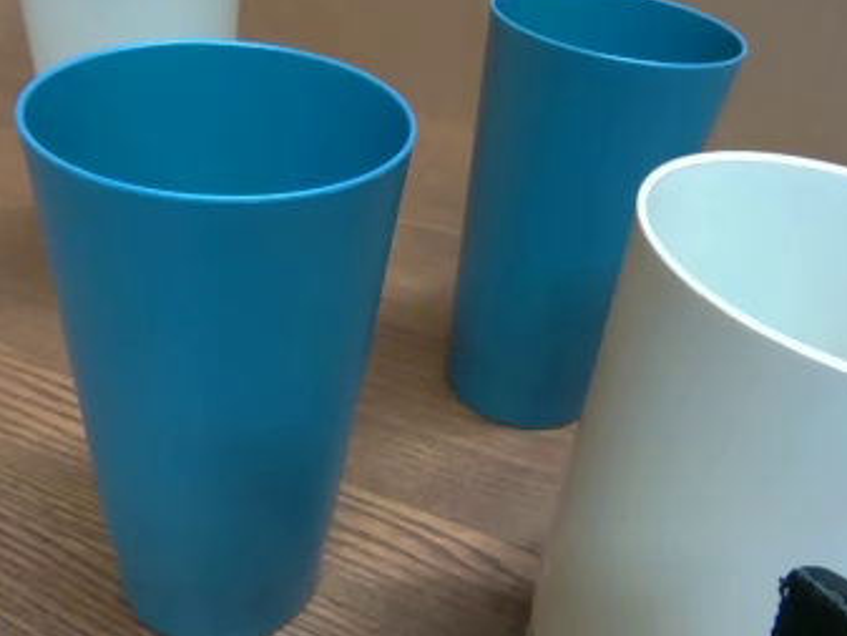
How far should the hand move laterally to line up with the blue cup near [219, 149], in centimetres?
It's 4.7 centimetres left.
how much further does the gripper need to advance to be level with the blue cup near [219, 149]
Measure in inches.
6.4 inches or so.
